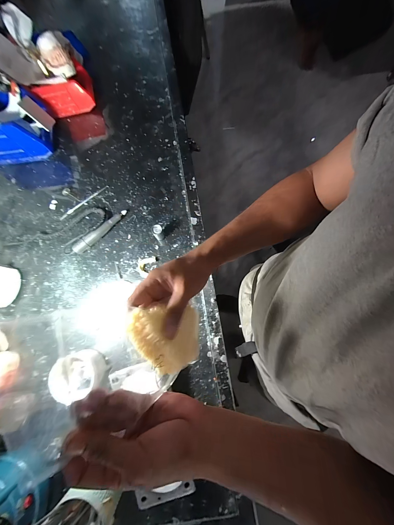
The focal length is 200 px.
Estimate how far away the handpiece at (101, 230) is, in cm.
54.0
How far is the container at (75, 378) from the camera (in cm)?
45.7
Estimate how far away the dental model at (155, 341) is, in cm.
26.5
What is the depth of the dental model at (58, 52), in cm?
52.2
